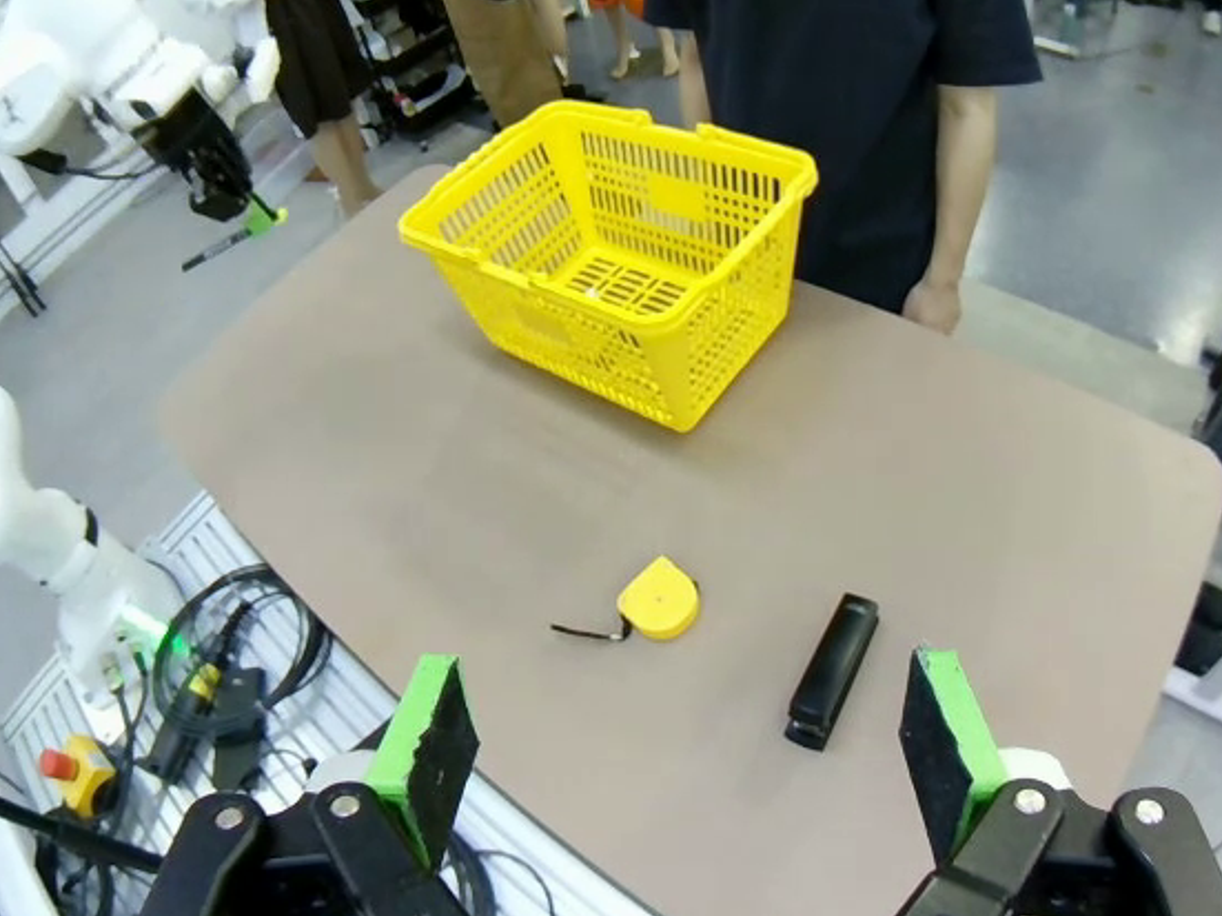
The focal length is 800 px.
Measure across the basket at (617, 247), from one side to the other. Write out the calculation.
Physical span ≈ 27.7 cm
Edges: (545, 369), (659, 126)
Apparent span = sqrt((659 - 545)^2 + (369 - 126)^2) = 268 px
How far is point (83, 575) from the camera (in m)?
0.750
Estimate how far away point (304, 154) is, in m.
3.113
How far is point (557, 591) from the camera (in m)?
0.687
